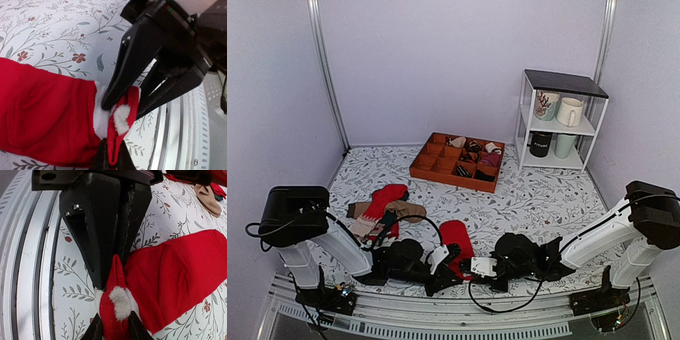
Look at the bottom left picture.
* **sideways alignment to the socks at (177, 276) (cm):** right: 6.7
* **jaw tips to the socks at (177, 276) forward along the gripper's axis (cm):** 3.2
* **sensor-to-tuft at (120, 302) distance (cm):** 7.5
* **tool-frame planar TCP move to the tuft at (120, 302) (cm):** right: 0.2 and up: 2.6
